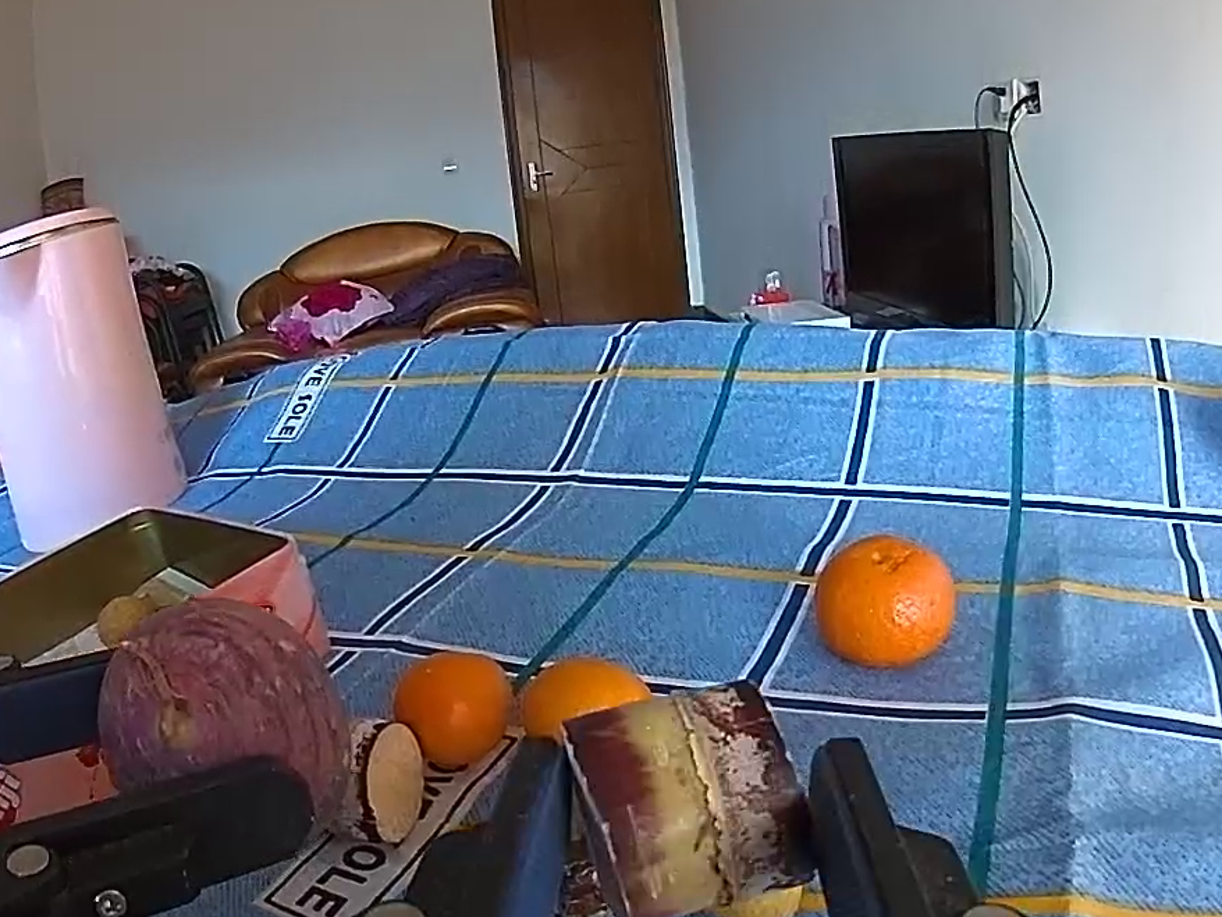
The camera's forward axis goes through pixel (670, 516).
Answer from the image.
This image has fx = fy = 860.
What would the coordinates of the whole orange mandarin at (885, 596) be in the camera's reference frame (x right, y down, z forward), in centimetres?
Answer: (6.4, 1.7, 26.6)
